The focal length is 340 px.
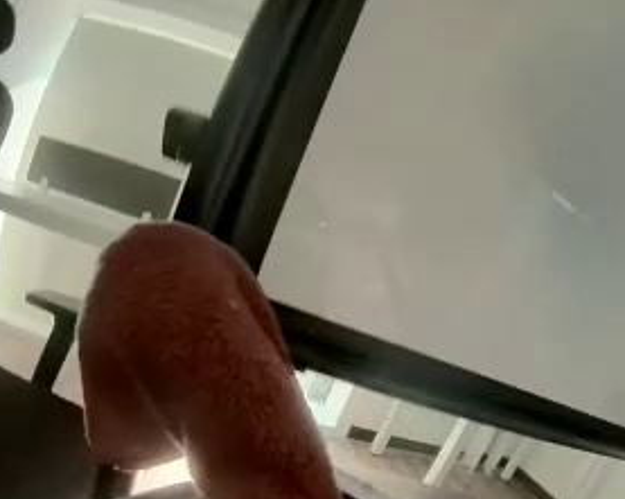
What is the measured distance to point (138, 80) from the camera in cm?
160.7

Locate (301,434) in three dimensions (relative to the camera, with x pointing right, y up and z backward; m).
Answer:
(-0.002, -0.044, -0.074)

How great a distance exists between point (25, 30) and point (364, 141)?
7.047 ft

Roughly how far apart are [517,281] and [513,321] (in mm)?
22

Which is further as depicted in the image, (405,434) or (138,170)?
(405,434)

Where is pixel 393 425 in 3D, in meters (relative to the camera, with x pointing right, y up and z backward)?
(0.585, -1.205, -2.144)

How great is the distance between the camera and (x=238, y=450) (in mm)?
68

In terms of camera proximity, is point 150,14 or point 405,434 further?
point 405,434

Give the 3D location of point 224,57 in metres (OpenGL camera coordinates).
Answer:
(-0.456, 1.055, -1.735)

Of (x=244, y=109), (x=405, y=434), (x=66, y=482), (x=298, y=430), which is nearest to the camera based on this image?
(x=298, y=430)

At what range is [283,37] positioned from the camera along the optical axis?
0.14 meters

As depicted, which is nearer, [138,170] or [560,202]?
[560,202]

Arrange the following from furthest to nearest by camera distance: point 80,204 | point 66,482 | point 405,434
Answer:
point 405,434
point 80,204
point 66,482

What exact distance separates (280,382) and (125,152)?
5.984ft

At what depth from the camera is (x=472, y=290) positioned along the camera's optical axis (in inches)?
6.45

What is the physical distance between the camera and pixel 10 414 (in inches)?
18.99

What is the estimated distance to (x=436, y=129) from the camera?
160 mm

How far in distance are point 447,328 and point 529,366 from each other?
0.07 metres

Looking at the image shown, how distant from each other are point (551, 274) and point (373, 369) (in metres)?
0.12

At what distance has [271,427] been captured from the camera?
7.2 cm

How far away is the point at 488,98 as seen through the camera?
0.544 ft

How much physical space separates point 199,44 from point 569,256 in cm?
206.5

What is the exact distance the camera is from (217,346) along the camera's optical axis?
0.252ft
